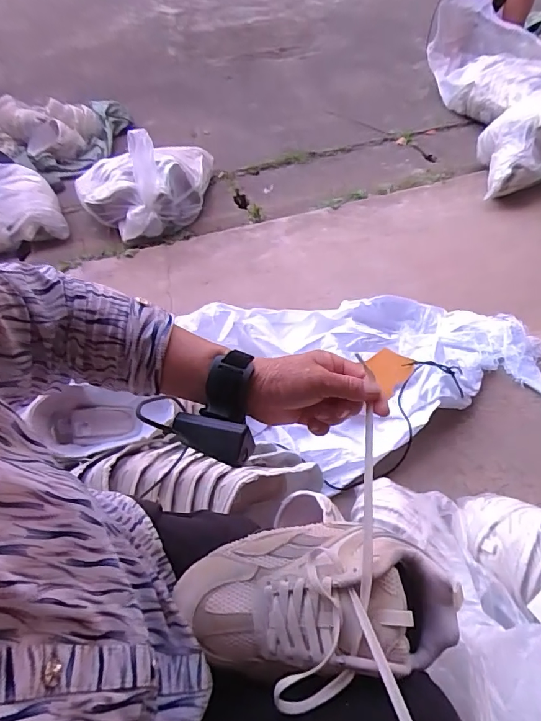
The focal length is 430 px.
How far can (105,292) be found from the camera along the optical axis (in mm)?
384

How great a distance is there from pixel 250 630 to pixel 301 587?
0.053m

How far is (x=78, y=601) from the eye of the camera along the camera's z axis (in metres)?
0.266

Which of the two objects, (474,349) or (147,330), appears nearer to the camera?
(147,330)

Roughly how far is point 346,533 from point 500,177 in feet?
4.711

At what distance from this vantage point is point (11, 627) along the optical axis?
229 millimetres

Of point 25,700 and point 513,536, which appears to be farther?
point 513,536

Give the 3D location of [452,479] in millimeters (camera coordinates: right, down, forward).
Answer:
(358, 234, 852)

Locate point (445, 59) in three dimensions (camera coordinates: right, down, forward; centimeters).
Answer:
(84.6, -146.0, 209.9)

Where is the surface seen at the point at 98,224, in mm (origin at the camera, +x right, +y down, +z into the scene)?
(-638, -502, 1604)

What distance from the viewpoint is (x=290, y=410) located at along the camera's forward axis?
0.396 m

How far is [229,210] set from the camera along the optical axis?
164.0cm

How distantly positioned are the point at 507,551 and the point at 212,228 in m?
1.261

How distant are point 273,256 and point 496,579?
1044 mm

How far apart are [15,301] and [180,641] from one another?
298 millimetres

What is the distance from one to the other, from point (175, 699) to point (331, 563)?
0.513 feet

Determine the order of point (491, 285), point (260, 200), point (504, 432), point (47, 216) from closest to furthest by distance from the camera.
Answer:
point (504, 432) → point (491, 285) → point (47, 216) → point (260, 200)

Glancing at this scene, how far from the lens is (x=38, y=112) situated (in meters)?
1.930

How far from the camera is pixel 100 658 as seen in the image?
10.72 inches

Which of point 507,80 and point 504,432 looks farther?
point 507,80

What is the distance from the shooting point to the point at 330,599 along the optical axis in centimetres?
34.1

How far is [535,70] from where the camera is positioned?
189.4cm

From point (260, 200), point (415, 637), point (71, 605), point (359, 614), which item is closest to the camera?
point (71, 605)
